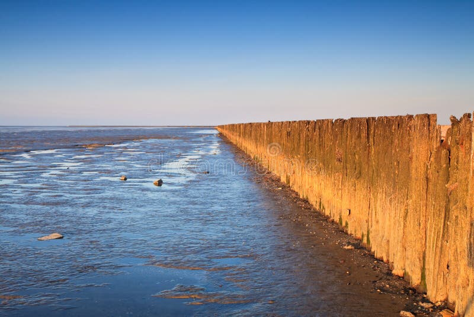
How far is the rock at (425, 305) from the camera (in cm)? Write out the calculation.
Opposite edges: (418, 303), (433, 305)
Real size ≈ 15.0 cm
Size in pixels = √((433 − 418)² + (305 − 303)²) = 15 px
Focal length ≈ 390 px
Distance from the camera = focal length × real size / size in pixels = 390 × 15.0 / 15 = 390.0 cm
